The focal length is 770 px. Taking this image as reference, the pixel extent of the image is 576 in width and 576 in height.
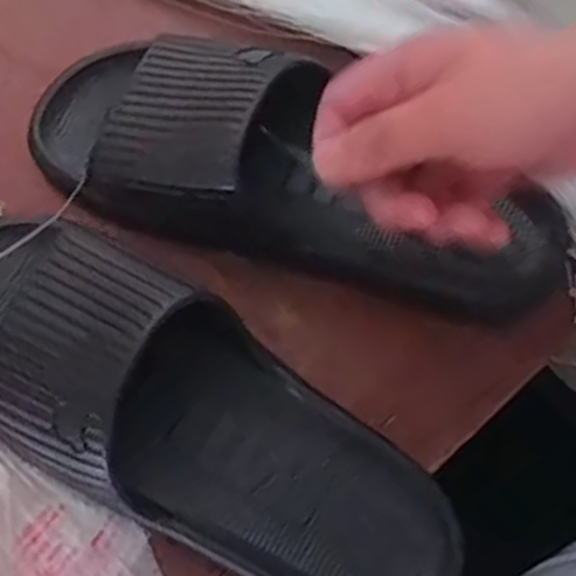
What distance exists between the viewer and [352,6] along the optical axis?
437 mm

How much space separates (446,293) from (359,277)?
0.153ft

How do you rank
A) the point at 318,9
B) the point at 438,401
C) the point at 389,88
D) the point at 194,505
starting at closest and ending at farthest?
the point at 389,88, the point at 194,505, the point at 438,401, the point at 318,9

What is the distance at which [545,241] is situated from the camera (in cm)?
40.6

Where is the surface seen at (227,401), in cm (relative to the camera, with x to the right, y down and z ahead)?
(-2.9, 5.4, 36.5)

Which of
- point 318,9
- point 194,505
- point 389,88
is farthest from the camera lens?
point 318,9

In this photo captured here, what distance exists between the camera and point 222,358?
36.8 centimetres

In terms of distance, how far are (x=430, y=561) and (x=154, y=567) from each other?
12.7 centimetres

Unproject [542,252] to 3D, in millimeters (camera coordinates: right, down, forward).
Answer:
(133, -18, 407)

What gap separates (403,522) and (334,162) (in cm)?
16.5

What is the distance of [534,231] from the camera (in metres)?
0.405

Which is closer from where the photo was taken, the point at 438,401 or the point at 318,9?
the point at 438,401

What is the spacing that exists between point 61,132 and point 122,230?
0.064m

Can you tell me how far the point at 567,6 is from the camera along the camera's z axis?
0.440m

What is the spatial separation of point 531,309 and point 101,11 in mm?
299

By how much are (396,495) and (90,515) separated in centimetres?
14.5

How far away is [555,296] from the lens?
40.9cm

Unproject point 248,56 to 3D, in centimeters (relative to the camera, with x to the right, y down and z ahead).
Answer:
(-2.0, -11.5, 38.6)

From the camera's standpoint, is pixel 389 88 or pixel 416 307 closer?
pixel 389 88

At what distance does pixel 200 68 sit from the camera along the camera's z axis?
1.272 ft

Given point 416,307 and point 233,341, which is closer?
point 233,341

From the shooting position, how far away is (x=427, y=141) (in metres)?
0.307

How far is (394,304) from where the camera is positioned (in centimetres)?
40.8
